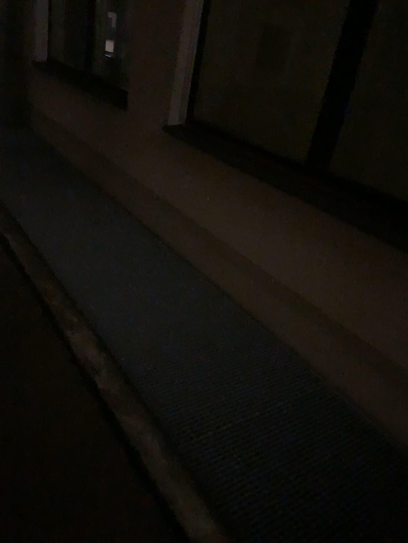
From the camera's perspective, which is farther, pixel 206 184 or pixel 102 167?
pixel 102 167

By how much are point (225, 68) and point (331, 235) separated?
179 cm

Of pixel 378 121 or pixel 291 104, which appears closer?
pixel 378 121

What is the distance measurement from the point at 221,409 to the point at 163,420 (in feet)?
0.87

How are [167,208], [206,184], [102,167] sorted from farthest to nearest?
[102,167] > [167,208] > [206,184]

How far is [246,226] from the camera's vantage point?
8.85ft

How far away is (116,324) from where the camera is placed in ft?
7.82

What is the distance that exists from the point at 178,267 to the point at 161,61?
1513 mm

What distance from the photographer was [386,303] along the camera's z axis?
1977mm

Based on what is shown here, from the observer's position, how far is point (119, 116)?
12.9 feet

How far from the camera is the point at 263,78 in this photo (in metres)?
3.18

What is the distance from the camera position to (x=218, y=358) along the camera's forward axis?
89.6 inches

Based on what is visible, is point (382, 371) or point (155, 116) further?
point (155, 116)

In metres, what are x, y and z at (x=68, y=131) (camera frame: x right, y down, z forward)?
(-1.45, -1.44, 4.84)

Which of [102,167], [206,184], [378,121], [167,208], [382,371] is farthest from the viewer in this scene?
[102,167]

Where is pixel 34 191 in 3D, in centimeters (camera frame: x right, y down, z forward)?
(-147, -65, 392)

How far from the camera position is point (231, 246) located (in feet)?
9.30

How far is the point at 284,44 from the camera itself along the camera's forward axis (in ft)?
9.80

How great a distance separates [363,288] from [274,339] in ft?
2.15

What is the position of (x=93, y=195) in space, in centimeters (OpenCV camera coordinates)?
(-99, -64, 407)

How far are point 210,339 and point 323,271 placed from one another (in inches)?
27.0

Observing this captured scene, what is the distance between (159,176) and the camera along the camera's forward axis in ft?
11.3

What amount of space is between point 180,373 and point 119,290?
0.77m
